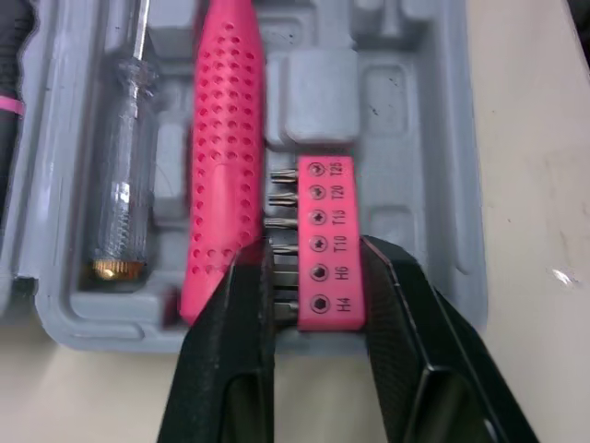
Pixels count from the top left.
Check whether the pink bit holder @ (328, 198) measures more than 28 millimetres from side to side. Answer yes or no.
no
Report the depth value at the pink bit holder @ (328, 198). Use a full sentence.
From where the picture was taken, the pink bit holder @ (328, 198) is about 3.8 inches away.
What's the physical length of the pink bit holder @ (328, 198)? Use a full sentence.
In real life, the pink bit holder @ (328, 198) is about 1.8 inches long.
